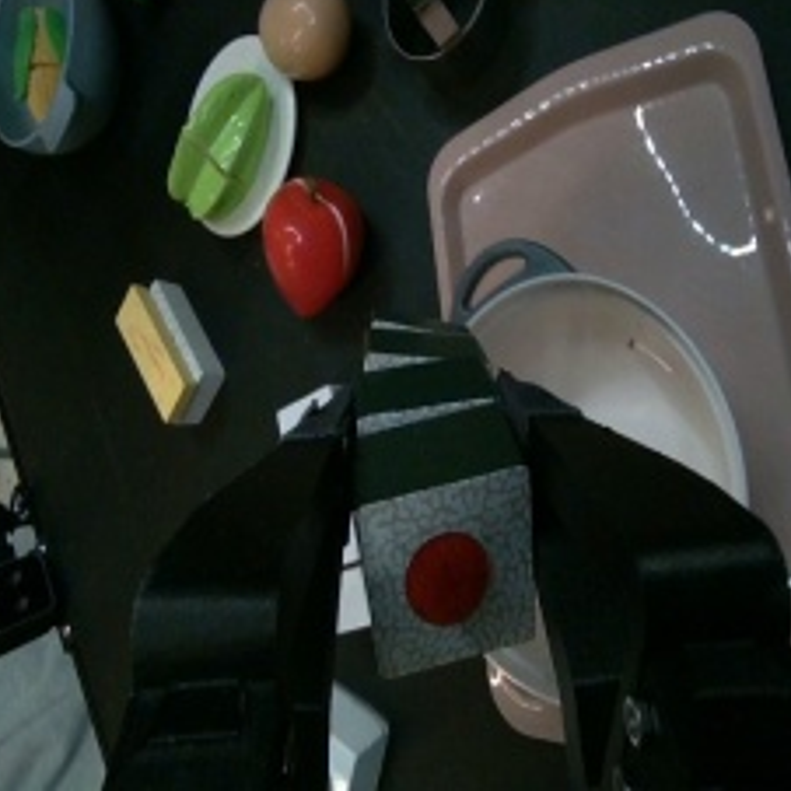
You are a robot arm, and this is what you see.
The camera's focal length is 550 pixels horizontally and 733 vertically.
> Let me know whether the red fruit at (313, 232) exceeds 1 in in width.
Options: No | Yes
Yes
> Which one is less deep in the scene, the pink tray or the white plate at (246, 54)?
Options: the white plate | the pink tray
the pink tray
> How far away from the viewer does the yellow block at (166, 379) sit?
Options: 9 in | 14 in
14 in
